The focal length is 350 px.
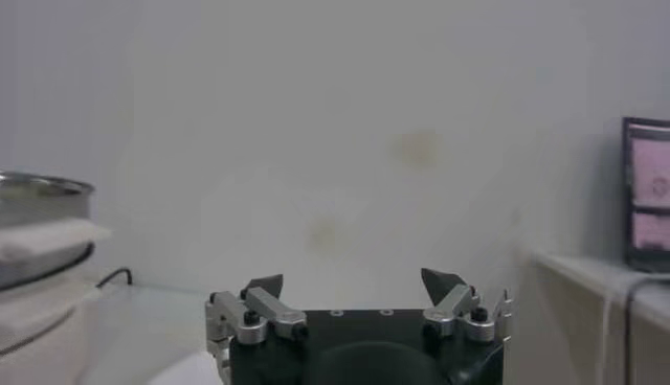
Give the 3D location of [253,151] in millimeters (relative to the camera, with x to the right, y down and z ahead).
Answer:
(-157, -84, 641)

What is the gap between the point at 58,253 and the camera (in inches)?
13.18

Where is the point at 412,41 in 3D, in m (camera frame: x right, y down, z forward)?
(0.133, -0.279, 0.621)

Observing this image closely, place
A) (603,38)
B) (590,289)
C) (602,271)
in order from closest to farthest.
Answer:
(590,289), (602,271), (603,38)

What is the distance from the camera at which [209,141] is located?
641 millimetres

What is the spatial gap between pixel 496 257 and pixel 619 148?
0.30 metres

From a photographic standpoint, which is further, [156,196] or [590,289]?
[156,196]

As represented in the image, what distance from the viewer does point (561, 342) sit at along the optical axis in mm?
670

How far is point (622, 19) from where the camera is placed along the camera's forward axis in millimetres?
612

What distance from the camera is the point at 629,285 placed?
444 millimetres

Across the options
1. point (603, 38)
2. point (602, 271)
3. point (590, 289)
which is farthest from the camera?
point (603, 38)

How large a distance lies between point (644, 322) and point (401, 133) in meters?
0.43

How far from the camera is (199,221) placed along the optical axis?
2.139 feet

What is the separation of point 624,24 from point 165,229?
0.91 meters

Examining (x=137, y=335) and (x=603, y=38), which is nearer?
(x=137, y=335)

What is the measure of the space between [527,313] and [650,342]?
0.953ft

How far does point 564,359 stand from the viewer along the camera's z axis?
672 mm

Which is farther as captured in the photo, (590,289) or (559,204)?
(559,204)

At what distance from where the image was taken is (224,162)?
0.64 metres

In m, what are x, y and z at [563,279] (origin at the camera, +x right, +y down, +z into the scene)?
(0.430, 0.159, 0.659)

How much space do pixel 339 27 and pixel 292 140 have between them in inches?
8.63

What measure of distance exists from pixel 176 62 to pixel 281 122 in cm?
22.1

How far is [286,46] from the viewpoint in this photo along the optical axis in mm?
628
